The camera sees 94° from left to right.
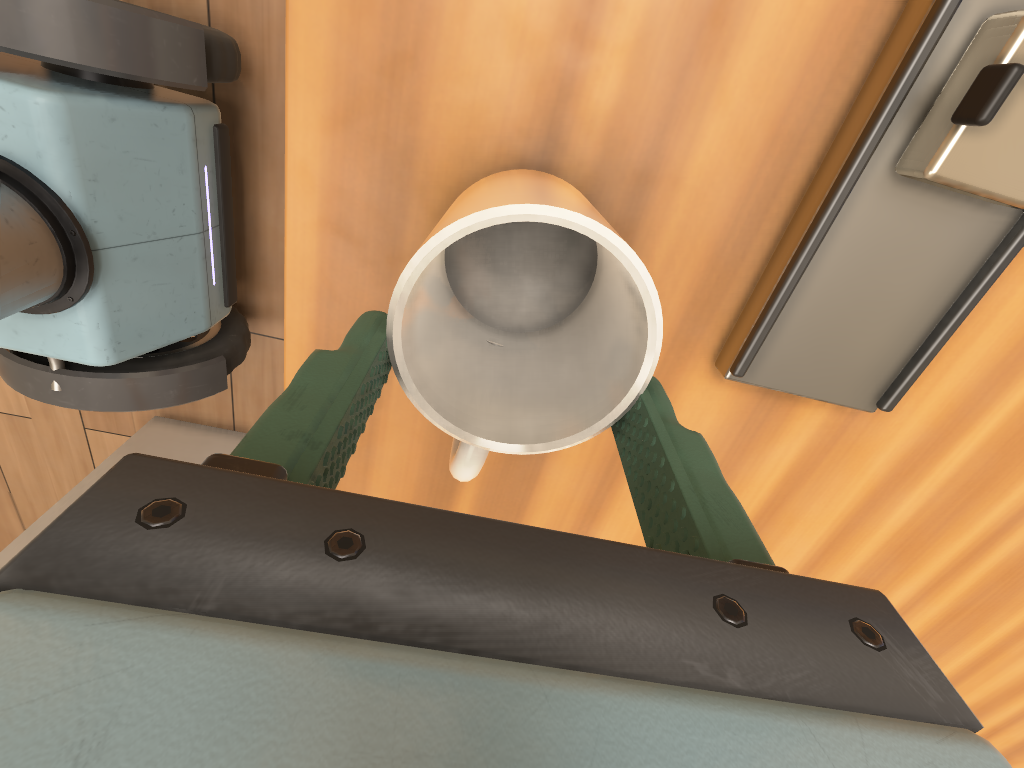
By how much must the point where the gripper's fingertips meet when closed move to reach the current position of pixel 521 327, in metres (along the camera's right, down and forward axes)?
(0.005, -0.021, 0.062)

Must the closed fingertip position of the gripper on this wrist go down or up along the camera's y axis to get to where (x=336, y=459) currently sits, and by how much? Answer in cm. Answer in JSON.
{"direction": "down", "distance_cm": 2.0}

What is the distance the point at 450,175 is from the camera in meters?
0.19

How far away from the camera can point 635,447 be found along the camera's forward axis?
0.440ft

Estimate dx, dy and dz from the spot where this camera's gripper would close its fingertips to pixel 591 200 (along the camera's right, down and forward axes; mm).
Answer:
(33, -71, 42)

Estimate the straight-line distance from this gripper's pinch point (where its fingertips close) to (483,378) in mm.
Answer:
26

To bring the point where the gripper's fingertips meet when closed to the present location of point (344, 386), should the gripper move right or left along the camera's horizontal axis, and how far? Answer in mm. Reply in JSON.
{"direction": "left", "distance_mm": 37}

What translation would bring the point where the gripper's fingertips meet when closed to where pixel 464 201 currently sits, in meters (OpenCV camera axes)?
(-0.014, -0.051, -0.008)

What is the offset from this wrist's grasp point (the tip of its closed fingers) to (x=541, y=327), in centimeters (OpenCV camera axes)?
(1.4, -2.1, 6.2)

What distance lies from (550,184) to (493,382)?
7.1cm

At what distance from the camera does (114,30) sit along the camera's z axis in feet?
1.68

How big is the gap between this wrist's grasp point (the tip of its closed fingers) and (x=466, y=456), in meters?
0.04

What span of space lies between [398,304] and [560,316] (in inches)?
4.02

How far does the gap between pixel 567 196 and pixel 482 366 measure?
7.2 cm

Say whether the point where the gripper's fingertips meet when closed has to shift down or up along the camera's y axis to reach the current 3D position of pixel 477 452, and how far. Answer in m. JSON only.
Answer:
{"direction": "down", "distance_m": 0.028}

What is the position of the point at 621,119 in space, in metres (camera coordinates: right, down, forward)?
(0.041, -0.100, 0.180)

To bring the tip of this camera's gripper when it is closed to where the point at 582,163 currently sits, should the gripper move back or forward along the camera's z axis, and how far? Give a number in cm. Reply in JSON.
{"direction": "forward", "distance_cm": 3.5}

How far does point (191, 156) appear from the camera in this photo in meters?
0.66

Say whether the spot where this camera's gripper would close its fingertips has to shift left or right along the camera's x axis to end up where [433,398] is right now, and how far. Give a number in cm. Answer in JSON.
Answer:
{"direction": "left", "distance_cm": 2.3}

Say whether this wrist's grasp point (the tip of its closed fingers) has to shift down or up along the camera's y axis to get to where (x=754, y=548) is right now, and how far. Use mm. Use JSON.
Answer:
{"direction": "down", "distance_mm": 37}
